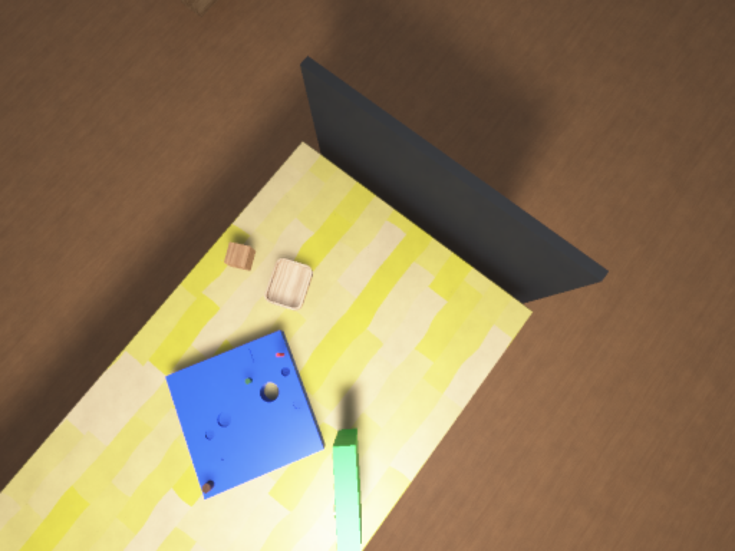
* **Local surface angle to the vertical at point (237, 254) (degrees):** 90
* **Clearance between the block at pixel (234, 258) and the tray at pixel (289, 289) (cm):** 4.5
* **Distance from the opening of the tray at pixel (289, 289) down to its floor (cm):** 1.4
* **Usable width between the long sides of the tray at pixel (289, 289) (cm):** 6.5
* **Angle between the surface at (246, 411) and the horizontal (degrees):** 0
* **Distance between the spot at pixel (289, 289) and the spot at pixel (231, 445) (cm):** 28.9
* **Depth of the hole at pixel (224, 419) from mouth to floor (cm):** 0.9
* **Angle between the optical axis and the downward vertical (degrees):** 10
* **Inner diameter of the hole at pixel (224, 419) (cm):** 2.5
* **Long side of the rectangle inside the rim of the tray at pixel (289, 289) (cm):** 8.0
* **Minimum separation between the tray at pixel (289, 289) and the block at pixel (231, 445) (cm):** 4.2
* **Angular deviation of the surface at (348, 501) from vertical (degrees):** 90
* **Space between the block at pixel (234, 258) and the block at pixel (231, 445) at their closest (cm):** 13.0
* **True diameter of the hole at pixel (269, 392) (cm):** 3.4
